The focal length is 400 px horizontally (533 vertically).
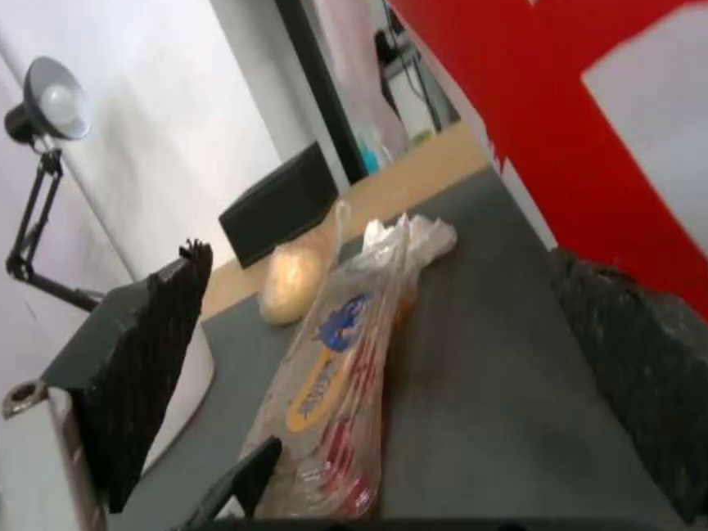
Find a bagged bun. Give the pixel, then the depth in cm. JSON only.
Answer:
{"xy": [293, 279], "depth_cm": 45.7}

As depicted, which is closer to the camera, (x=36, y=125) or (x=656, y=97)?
(x=656, y=97)

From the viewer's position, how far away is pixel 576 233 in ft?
0.49

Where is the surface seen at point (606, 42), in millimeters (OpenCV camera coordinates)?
(68, -45, 108)

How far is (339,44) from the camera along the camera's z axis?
172 millimetres

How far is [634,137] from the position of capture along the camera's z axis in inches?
4.47

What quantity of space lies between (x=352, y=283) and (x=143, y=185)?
816mm

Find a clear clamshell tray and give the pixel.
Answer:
(335, 389)

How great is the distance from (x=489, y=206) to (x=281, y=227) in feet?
1.47

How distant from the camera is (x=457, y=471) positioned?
20.6cm

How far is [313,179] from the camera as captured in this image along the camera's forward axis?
759 millimetres

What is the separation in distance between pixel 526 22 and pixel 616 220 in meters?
0.06

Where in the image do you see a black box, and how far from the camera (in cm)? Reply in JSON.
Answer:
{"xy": [277, 204], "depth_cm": 74.2}

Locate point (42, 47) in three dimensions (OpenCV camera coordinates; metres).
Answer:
(-0.719, -0.378, 0.894)

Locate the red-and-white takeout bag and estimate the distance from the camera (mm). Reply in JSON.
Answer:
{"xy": [606, 102], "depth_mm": 116}

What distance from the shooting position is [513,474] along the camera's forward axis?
0.618 ft

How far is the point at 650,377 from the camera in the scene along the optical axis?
0.08 m

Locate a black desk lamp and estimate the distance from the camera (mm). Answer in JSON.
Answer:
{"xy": [19, 124], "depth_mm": 759}

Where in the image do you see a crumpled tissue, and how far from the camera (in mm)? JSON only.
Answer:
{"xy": [413, 235], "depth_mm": 391}

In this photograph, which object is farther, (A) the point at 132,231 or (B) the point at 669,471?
(A) the point at 132,231

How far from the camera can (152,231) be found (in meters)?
1.01

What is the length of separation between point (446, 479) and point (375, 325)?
0.320 ft

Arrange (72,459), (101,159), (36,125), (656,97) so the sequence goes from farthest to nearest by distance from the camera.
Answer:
(101,159)
(36,125)
(656,97)
(72,459)
